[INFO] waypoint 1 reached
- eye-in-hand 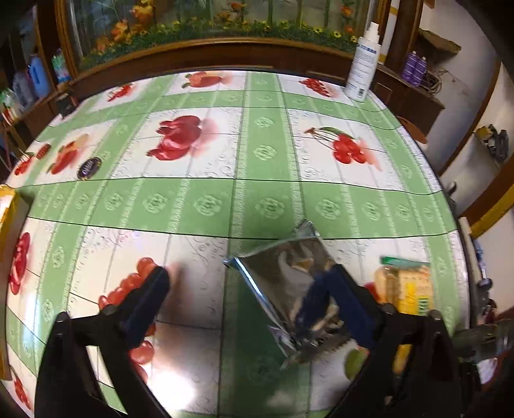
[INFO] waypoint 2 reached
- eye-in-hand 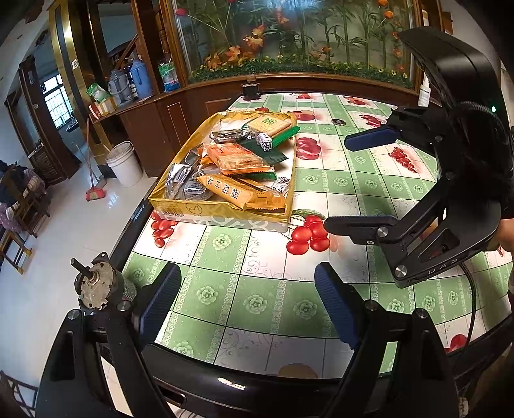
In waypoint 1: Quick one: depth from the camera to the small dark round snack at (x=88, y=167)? About 7.3 inches.
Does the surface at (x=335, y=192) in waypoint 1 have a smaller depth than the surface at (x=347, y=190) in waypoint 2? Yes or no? Yes.
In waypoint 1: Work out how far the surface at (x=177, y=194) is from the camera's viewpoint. About 6.6 inches.
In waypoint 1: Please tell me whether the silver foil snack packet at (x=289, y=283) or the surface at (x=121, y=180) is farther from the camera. The surface at (x=121, y=180).
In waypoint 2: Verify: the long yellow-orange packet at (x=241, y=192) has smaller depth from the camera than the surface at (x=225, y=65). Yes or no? Yes.
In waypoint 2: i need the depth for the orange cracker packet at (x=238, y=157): About 9.9 inches.
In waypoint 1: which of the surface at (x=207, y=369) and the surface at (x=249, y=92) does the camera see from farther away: The surface at (x=249, y=92).
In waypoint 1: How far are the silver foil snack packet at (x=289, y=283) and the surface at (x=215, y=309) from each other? About 2.1 inches.
